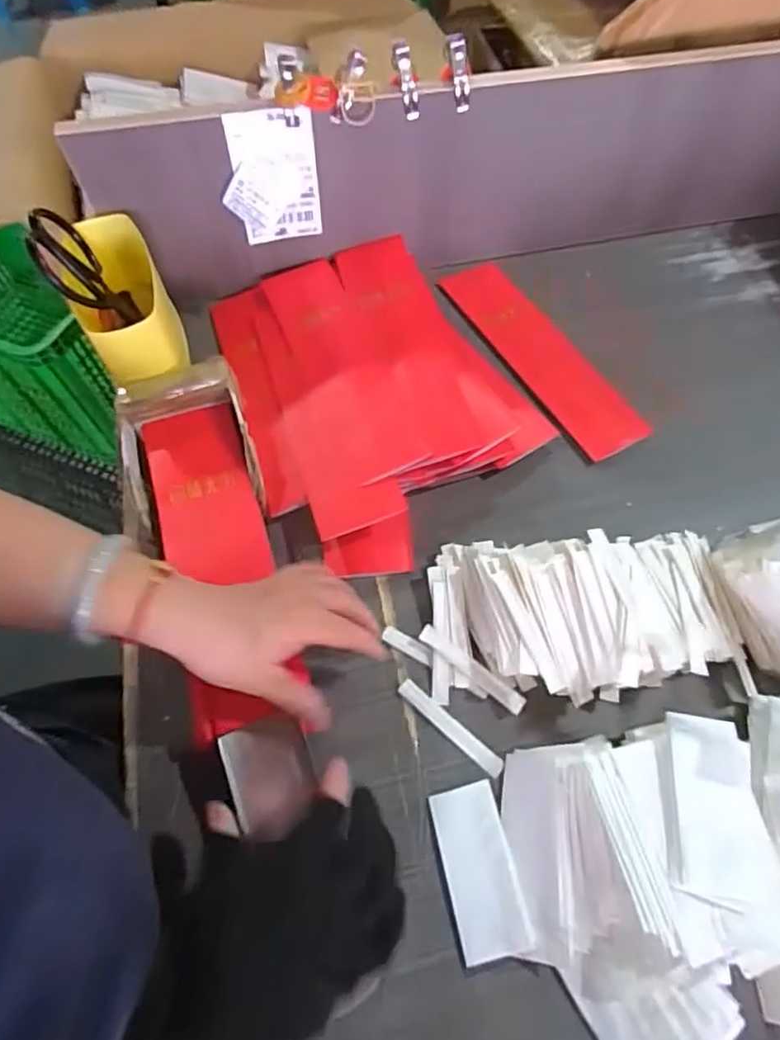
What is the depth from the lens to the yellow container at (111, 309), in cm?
55.3
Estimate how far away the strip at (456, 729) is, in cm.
45.3
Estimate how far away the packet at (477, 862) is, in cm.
40.9
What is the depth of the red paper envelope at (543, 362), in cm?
64.6
